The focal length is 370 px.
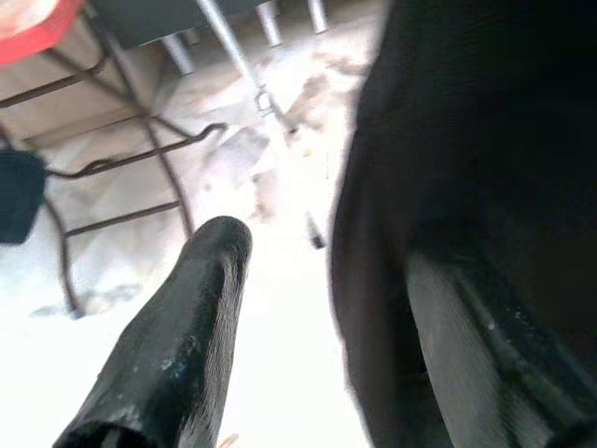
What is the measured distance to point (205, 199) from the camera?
109.3 centimetres

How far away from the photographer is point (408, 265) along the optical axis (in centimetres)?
9.4

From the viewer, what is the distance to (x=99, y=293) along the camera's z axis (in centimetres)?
102.4

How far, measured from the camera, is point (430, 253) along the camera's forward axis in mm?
83

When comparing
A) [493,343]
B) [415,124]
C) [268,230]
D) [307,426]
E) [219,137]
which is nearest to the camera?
[493,343]

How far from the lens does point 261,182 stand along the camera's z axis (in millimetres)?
1070

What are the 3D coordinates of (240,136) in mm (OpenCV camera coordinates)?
(-183, -299, 1205)

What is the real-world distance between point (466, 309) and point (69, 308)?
3.755 ft

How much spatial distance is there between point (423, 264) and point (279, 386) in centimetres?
80.0

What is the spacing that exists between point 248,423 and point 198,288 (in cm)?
83.3

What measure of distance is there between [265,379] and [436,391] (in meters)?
0.804

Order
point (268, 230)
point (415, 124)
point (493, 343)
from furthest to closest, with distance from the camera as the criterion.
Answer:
point (268, 230) > point (415, 124) > point (493, 343)

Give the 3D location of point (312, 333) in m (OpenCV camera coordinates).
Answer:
(0.035, 0.236, 0.839)

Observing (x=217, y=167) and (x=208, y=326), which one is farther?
(x=217, y=167)

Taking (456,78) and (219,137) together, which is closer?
(456,78)

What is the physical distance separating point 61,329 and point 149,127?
23.93 inches

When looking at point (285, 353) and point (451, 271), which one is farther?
point (285, 353)

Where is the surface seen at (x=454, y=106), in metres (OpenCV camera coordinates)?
(0.035, -0.027, 0.083)

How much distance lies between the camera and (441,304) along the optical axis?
0.243 feet

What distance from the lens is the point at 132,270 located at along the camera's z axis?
1029mm

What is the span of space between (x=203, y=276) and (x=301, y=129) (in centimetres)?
112.0

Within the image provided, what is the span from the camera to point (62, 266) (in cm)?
98.7

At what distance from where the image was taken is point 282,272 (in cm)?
92.2
